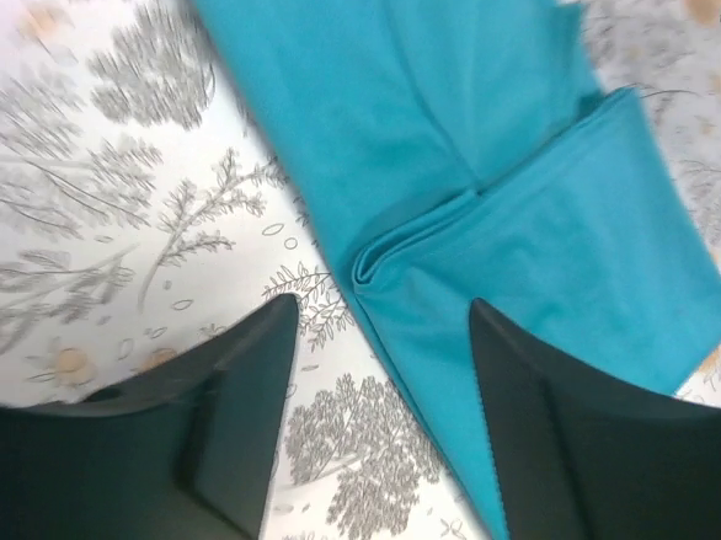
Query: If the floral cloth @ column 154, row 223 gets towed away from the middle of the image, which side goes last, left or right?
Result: Right.
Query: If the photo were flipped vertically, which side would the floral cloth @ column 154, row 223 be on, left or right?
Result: Left.
